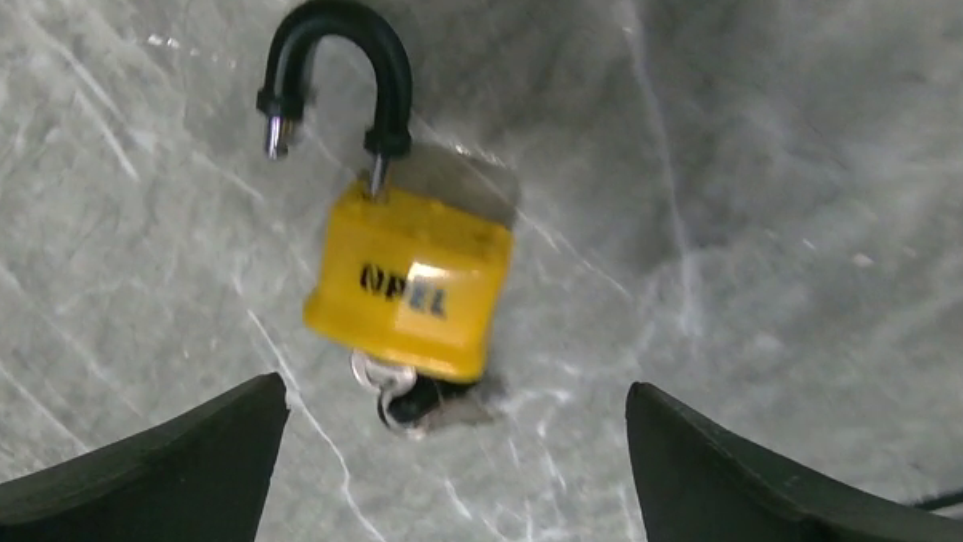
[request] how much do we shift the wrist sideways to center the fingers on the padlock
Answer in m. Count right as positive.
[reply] -0.010
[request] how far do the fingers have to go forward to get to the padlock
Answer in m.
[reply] 0.019
